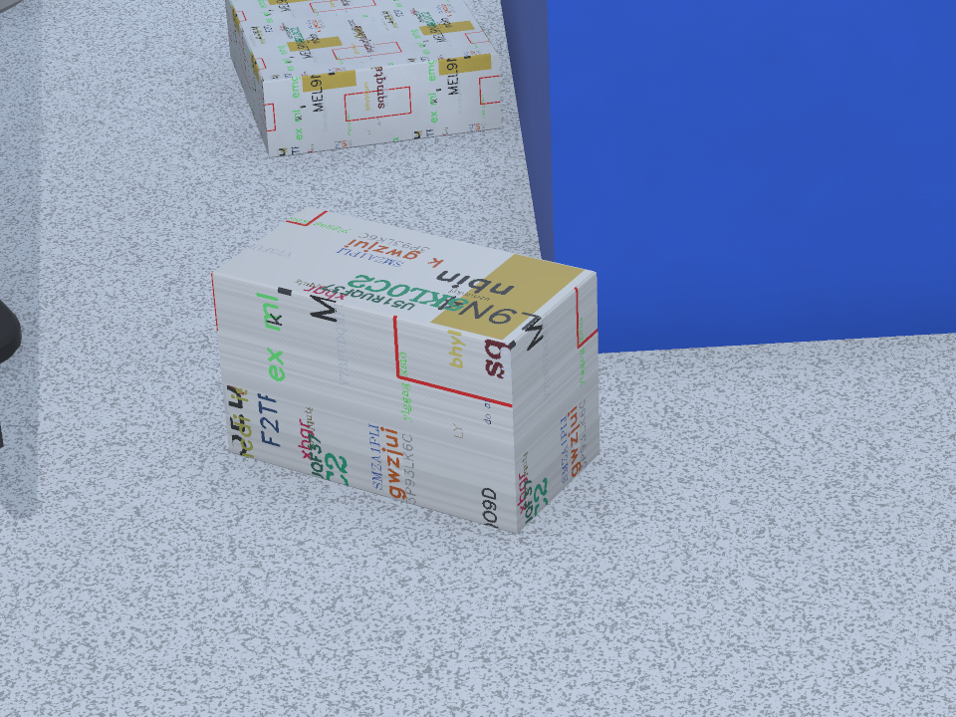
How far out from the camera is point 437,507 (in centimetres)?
89.1

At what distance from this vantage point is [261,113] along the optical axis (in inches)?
46.26

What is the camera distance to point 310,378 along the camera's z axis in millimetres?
896

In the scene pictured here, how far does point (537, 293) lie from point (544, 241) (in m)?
0.166

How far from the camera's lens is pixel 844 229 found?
970 mm

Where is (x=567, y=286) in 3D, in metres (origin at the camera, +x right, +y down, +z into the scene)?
(0.031, -0.025, 0.877)

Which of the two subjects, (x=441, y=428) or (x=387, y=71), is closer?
(x=441, y=428)

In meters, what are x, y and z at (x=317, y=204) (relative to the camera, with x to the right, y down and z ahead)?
(-0.072, -0.069, 1.124)

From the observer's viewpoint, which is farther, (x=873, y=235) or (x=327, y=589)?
(x=873, y=235)

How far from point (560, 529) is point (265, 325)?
128 mm

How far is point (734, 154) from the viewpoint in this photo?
953 millimetres

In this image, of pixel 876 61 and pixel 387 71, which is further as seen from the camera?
pixel 387 71

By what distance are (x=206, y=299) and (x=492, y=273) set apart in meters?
0.198

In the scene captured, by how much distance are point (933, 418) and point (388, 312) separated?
21.8 centimetres

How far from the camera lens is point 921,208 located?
968 mm

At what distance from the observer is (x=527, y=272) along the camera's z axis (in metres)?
0.887

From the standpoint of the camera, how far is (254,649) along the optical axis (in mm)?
823
